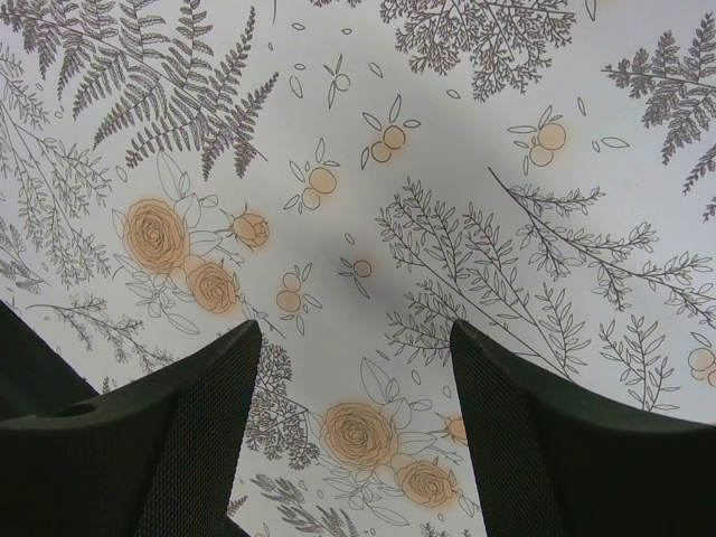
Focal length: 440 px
### Estimate how far the surface at (x=314, y=222) lies from the surface at (x=43, y=90) in the physical scene. Answer in a sentence.
It's about 16.2 cm.

### I want to know how far the surface at (x=405, y=128) is from the camera. Answer in a sentence.
The surface at (x=405, y=128) sits about 18.0 cm away.

### In terms of distance to the camera, which is greater: the surface at (x=604, y=223) or the surface at (x=460, y=383)? Answer in a sentence.
That's the surface at (x=604, y=223).

